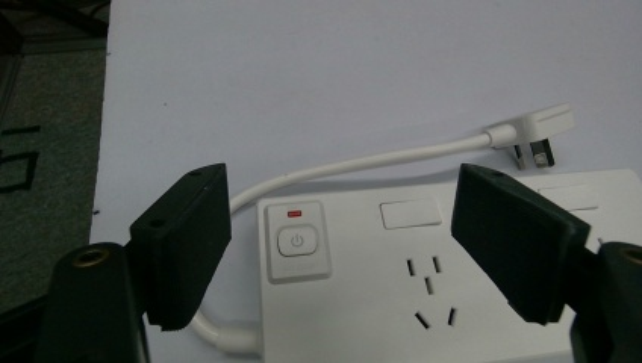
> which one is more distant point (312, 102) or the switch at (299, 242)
Point (312, 102).
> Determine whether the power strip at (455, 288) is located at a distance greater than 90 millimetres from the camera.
Yes.
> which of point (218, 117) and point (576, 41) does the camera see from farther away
Point (576, 41).
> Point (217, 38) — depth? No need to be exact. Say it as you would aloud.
Two hundred forty-nine millimetres.
